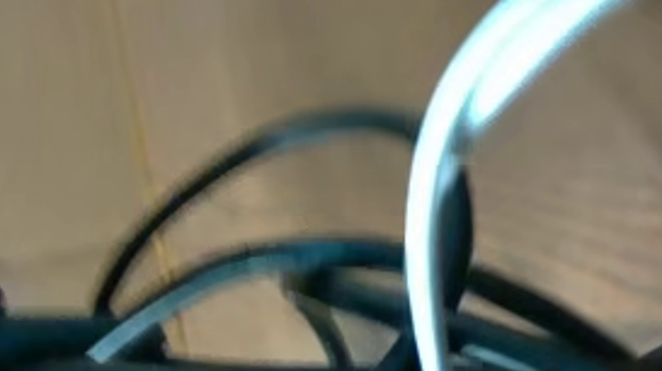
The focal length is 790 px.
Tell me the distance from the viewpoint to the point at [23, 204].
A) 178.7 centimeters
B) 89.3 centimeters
B) 89.3 centimeters
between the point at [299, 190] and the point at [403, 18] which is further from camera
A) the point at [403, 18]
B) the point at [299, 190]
B) the point at [299, 190]
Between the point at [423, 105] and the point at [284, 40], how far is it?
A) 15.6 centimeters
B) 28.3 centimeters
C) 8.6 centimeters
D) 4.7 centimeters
A) 15.6 centimeters
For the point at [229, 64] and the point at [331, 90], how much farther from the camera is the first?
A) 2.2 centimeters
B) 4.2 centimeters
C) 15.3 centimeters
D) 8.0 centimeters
C) 15.3 centimeters
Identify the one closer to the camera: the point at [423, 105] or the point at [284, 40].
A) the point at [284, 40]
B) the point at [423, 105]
B) the point at [423, 105]
